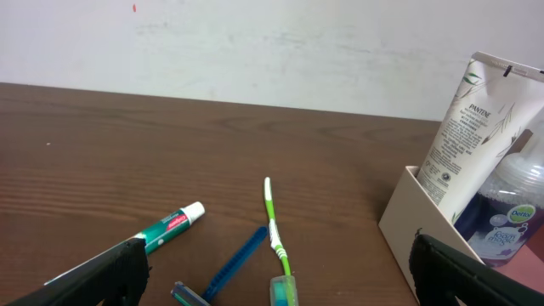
Prompt: If y coordinates were measured upward from the bottom edge of the photo, which of the tube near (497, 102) or the bottle near (501, 219) would have the larger y?
Response: The tube

Prompt: For the tube to switch to the other side of the gripper, must it move right or left in the camera's view?
Response: Left

